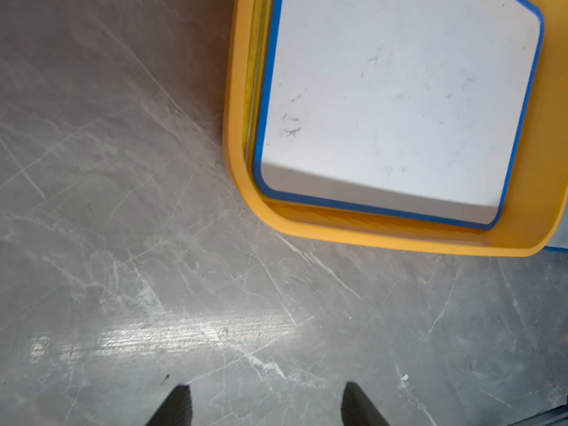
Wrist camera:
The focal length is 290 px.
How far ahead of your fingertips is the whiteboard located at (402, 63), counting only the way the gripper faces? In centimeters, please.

Close to 20.7 centimeters.

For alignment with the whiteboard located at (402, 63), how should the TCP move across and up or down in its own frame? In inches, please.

Move 4.3 inches to the right and 3.8 inches up.

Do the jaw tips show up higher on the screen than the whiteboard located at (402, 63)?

No.

